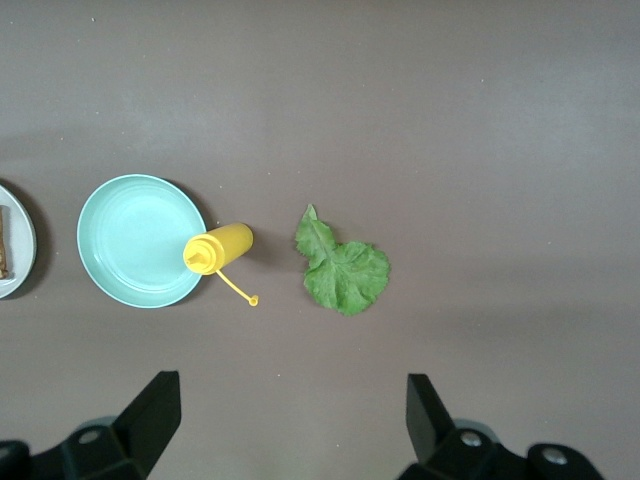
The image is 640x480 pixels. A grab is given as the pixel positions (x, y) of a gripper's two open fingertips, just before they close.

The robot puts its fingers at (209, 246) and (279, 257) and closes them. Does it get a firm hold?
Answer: No

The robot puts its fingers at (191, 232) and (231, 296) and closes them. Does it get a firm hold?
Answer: Yes

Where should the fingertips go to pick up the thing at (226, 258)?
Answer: [[174, 255], [243, 263]]

